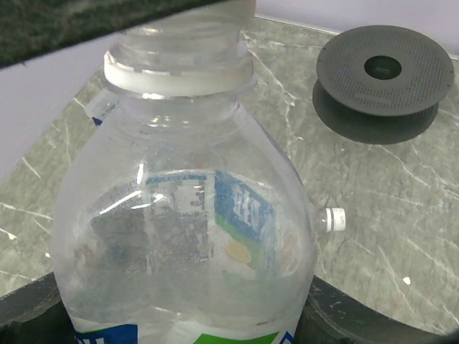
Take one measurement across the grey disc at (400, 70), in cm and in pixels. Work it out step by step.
Actual size ≈ 19.8 cm
Edges: (317, 70), (453, 70)
Apparent size = 453 − 317 = 136 px
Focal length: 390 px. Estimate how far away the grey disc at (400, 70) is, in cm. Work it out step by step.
Depth = focal length × actual size ÷ apparent size = 390 × 19.8 ÷ 136 = 56.8 cm
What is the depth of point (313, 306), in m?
0.088
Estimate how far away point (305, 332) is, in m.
0.087
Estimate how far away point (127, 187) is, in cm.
7.4
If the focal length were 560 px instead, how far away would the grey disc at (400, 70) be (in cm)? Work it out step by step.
Depth = focal length × actual size ÷ apparent size = 560 × 19.8 ÷ 136 = 81.5 cm
